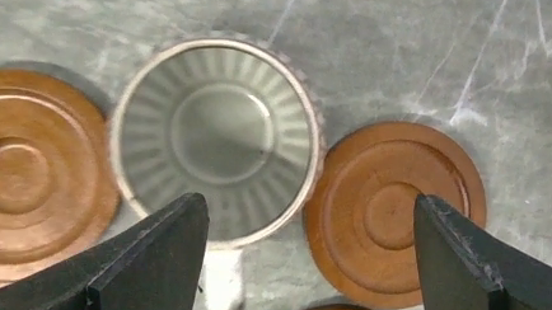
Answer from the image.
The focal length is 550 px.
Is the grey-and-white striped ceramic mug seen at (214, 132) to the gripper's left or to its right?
Left.

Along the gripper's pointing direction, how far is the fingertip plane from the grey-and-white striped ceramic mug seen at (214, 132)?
11.3 centimeters.

